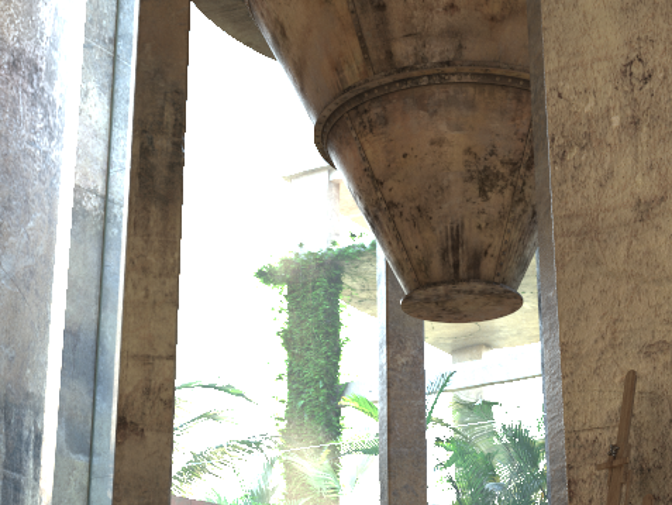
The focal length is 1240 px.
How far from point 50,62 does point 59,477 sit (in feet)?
14.1

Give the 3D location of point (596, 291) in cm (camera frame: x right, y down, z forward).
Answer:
(94, 14, 440)

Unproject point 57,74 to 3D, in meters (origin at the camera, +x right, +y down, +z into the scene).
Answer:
(-2.49, -1.59, 11.54)

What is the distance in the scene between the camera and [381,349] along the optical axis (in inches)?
403

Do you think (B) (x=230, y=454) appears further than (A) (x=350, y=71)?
Yes

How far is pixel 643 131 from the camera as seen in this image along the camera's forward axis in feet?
14.7

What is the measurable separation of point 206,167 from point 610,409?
2250 centimetres

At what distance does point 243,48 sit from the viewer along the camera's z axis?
2693cm

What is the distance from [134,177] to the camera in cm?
793

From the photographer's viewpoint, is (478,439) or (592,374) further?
(478,439)

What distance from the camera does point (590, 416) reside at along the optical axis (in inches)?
168

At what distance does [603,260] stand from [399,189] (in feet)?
12.1

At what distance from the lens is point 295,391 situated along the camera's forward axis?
44.7m

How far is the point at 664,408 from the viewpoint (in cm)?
413

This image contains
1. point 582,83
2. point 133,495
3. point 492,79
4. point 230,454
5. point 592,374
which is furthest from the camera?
point 230,454

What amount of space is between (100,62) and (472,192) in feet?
26.3

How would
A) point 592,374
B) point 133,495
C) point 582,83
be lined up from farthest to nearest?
point 133,495 → point 582,83 → point 592,374

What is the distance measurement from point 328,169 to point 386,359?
1461 inches

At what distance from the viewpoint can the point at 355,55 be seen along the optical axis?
318 inches

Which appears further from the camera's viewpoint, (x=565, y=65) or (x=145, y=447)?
(x=145, y=447)

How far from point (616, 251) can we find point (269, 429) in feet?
65.4

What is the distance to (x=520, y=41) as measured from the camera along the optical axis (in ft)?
25.7

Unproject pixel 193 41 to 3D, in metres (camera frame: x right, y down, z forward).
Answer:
(-3.03, -4.52, 27.47)
